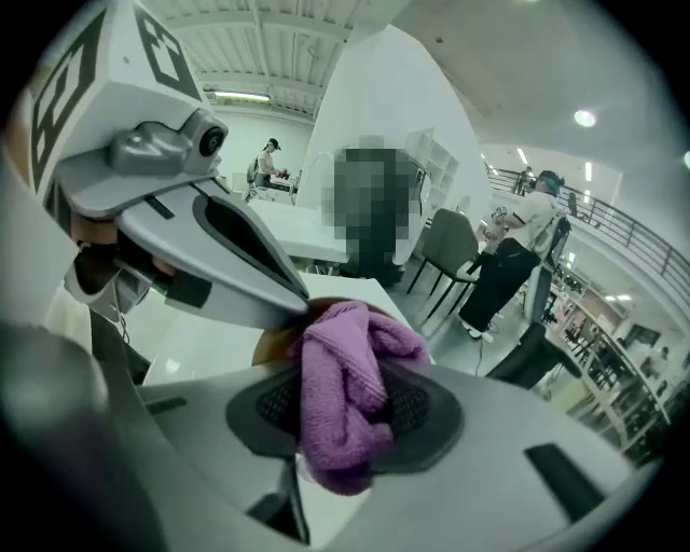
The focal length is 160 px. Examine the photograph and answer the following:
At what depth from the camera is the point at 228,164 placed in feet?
9.32

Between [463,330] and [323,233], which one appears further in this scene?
[463,330]

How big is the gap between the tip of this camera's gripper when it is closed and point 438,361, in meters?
1.05

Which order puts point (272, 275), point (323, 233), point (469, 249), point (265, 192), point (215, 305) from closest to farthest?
point (215, 305), point (272, 275), point (323, 233), point (469, 249), point (265, 192)

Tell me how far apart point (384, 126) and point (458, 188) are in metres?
1.66

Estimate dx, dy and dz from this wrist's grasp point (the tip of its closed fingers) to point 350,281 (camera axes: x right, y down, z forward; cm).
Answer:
(2.2, -2.9, 29.8)

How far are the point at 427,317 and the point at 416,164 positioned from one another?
3.733 feet

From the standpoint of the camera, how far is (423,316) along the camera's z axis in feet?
3.97

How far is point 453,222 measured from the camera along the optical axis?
36.77 inches

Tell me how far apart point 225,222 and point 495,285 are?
5.350 ft

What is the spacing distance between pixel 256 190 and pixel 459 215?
1.71m

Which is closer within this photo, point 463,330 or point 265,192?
point 463,330

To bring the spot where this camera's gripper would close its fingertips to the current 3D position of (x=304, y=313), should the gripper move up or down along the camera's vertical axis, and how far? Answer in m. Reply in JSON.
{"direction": "up", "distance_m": 0.029}

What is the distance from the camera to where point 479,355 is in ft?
3.07

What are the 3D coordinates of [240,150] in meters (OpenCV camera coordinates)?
(-2.360, -2.773, 2.788)

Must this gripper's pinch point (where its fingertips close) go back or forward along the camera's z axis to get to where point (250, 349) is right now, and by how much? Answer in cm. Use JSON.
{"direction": "forward", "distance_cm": 8.3}

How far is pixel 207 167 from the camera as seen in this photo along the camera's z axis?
0.07m

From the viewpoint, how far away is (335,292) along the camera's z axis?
35.2 cm

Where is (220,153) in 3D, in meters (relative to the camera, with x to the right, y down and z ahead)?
(-2.831, -2.706, 2.646)

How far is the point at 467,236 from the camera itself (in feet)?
2.83

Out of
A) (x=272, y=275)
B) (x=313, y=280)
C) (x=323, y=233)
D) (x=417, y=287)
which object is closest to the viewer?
(x=272, y=275)

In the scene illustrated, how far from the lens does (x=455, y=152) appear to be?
6.329 feet

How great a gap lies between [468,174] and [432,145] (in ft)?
3.63

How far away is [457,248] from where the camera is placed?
0.94 meters

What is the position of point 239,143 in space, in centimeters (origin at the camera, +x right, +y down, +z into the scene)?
(-237.0, -290.3, 270.2)

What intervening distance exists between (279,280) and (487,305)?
1626 millimetres

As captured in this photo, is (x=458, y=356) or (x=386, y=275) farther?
(x=386, y=275)
